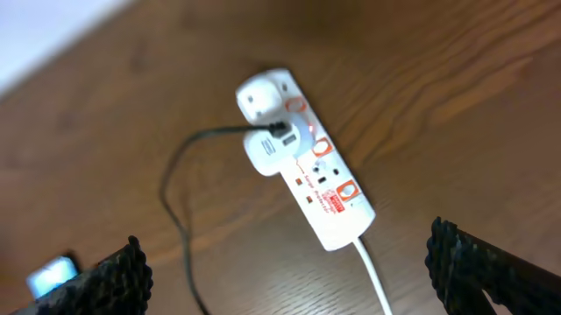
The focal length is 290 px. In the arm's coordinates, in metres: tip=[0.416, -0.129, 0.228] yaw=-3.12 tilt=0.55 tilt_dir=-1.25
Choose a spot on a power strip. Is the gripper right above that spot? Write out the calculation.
Power strip: pixel (322, 183)
Going straight down, the gripper lands at: (314, 206)
Offset right in the picture ≈ 0.009 m
Offset up in the picture ≈ 0.025 m
Picture right, in the arm's axes = (cos(yaw), sin(yaw)) = (cos(-3.12), sin(-3.12)) = (-1.000, -0.022)
Picture up, in the arm's axes = (-sin(yaw), cos(yaw)) = (0.022, -1.000)
Move = offset right × picture right + offset up × picture up = 0.009 × (-1.000, -0.022) + 0.025 × (0.022, -1.000) = (-0.008, -0.025) m
New position = tip + move = (0.416, -0.129) + (-0.008, -0.025) = (0.408, -0.154) m
Length of the move = √((-0.008)² + (-0.025)²) = 0.026 m
Lined up (within 0.02 m)? 0.026 ≥ 0.02, so no
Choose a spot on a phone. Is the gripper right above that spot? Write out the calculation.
Phone: pixel (59, 270)
Going straight down, the gripper lands at: (314, 206)
Offset right in the picture ≈ -0.341 m
Offset up in the picture ≈ -0.095 m
Picture right, in the arm's axes = (cos(yaw), sin(yaw)) = (cos(-3.12), sin(-3.12)) = (-1.000, -0.022)
Picture up, in the arm's axes = (-sin(yaw), cos(yaw)) = (0.022, -1.000)
Move = offset right × picture right + offset up × picture up = -0.341 × (-1.000, -0.022) + (-0.095) × (0.022, -1.000) = (0.339, 0.103) m
New position = tip + move = (0.416, -0.129) + (0.339, 0.103) = (0.755, -0.026) m
Length of the move = √(0.339² + 0.103²) = 0.354 m
Lined up (within 0.02 m)? 0.354 ≥ 0.02, so no
